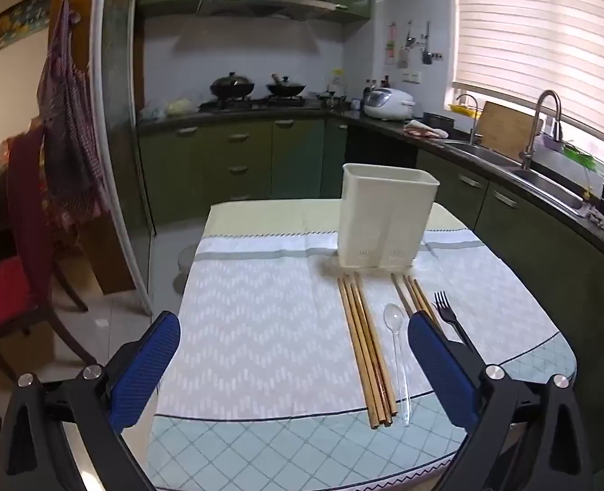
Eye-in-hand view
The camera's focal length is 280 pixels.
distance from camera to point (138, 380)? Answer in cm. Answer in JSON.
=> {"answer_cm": 7.2}
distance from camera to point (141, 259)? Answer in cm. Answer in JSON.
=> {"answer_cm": 126.9}
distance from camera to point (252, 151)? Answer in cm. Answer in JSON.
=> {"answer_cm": 173.2}
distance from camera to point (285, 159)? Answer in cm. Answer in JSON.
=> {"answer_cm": 186.6}
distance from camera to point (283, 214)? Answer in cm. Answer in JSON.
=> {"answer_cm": 59.7}
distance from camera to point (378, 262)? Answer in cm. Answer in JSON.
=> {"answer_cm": 44.5}
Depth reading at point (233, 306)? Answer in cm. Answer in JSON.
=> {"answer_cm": 36.6}
